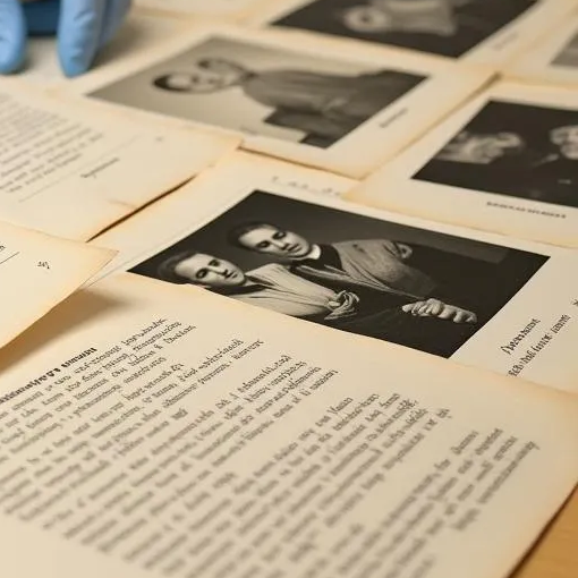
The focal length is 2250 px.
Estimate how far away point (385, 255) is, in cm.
94.1
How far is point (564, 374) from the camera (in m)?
0.86
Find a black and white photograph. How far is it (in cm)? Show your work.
Location: (347, 271)
Edges: (138, 264), (515, 291)
Size in the image = sqrt((515 - 138)^2 + (291 - 264)^2) = 378 px
True size: about 15.6 cm
Depth = focal length * true size / size in the image = 2250 * 15.6 / 378 = 92.9 cm
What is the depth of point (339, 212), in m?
0.98
